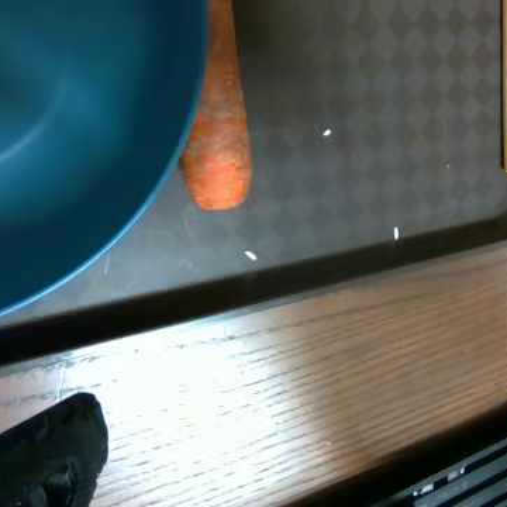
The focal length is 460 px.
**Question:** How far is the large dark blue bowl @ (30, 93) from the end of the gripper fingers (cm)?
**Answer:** Something like 15.9 centimeters.

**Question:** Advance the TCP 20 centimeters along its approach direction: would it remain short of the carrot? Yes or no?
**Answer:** No

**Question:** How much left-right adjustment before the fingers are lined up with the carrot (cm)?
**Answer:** Should be 3.7 centimeters left.

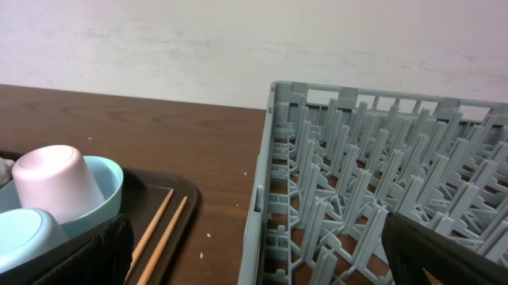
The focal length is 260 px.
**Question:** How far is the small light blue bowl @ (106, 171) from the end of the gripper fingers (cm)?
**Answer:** Something like 27.7 centimeters.

